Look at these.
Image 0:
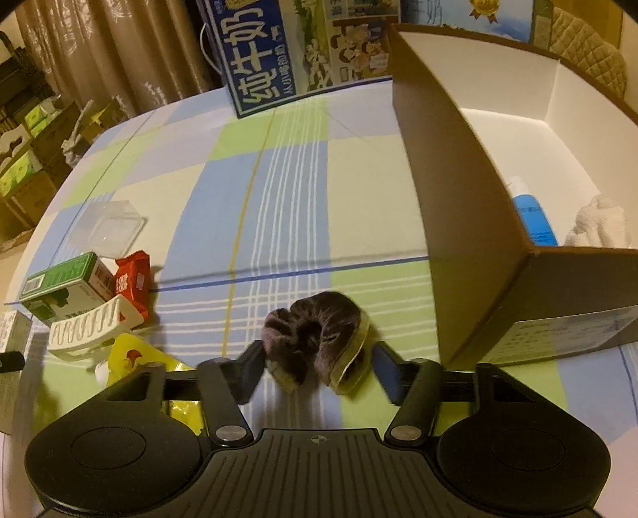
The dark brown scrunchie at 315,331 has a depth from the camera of 145 mm.
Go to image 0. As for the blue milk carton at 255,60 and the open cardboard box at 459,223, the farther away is the blue milk carton.
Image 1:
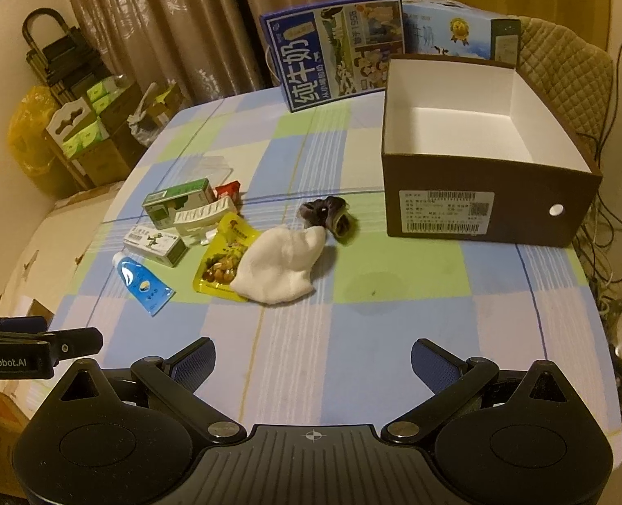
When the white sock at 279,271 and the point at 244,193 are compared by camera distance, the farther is the point at 244,193.
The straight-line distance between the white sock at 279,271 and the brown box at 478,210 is 222 mm.
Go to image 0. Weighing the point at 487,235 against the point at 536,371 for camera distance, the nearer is the point at 487,235.
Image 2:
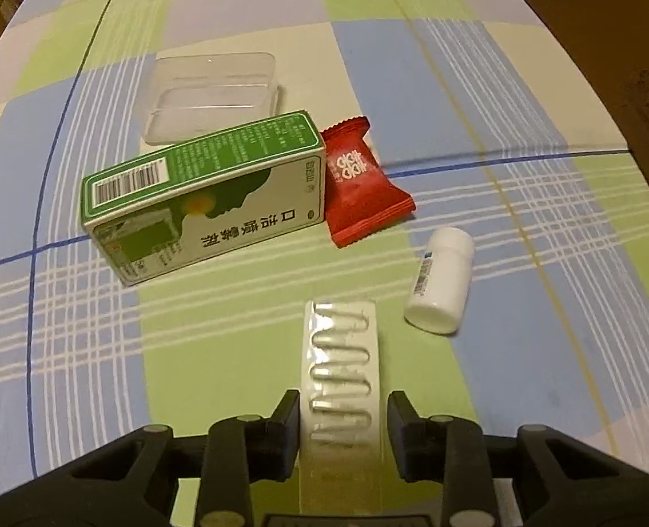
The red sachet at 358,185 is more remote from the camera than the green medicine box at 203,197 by 37 mm.
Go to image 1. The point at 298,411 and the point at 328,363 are 54 mm apart.
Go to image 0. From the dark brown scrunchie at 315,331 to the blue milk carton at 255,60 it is 366 mm.
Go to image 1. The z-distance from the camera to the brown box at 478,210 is 289 mm.
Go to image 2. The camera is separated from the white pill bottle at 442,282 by 187 mm.
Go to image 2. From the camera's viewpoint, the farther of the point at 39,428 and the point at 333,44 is the point at 333,44.
